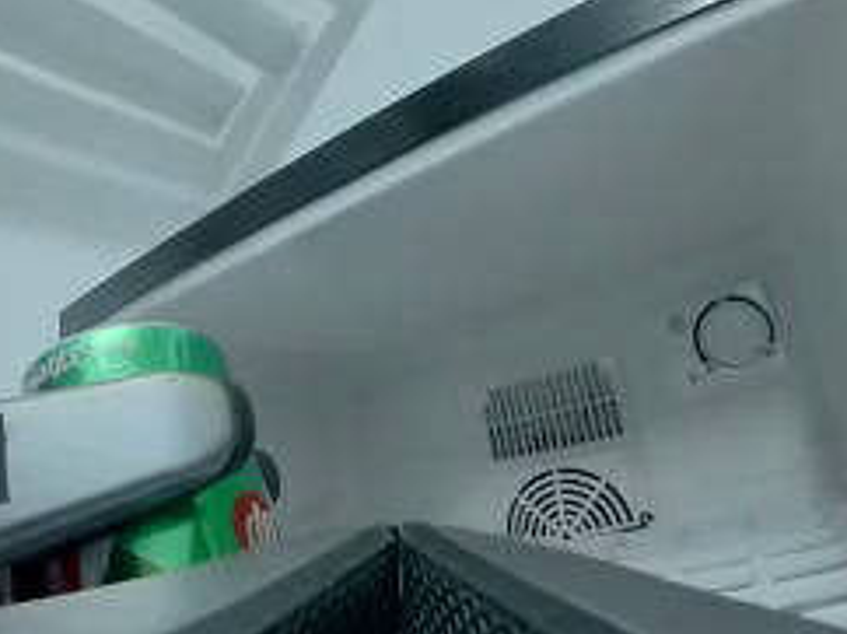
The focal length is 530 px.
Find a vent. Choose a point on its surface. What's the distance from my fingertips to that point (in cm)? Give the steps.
Where the fingertips would meet: pixel (369, 521), depth ≈ 10.7 cm
Vent: pixel (554, 415), depth ≈ 32.4 cm
Forward = object depth - fingertip depth = 32.4 - 10.7 = 21.7 cm
Right of the fingertips ≈ 10.4 cm
Down from the fingertips ≈ 3.8 cm
Distance = √(forward² + right² + down²) = √(21.7² + 10.4² + 3.8²) = 24.4 cm
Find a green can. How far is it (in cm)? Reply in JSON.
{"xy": [229, 520], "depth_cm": 11.5}
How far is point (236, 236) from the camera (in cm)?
20.0
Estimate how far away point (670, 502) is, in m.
0.273
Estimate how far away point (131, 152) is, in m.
1.025
